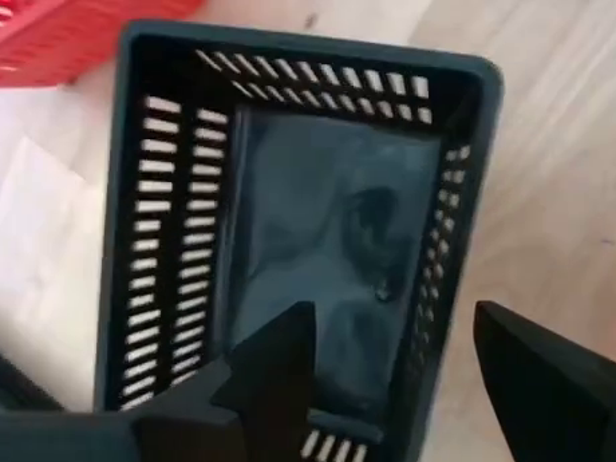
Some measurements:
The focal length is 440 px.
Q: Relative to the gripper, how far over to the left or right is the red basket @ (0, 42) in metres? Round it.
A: 0.13 meters to the left
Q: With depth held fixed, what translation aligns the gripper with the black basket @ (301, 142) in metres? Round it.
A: 0.03 meters to the left, 0.04 meters up
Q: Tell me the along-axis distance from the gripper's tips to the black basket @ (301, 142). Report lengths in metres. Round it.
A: 0.07 meters
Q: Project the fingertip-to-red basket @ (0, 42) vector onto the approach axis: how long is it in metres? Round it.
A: 0.06 meters
